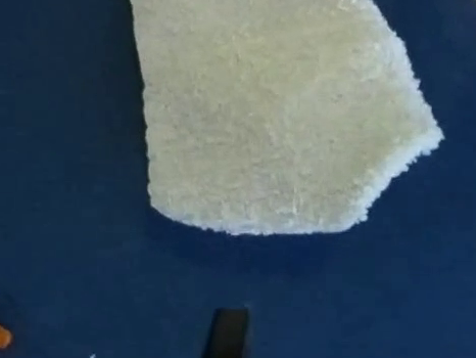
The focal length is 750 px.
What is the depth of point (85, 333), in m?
0.352
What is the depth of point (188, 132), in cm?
31.8
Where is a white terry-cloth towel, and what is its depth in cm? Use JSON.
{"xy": [289, 114], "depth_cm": 30.8}
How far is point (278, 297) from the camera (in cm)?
34.1
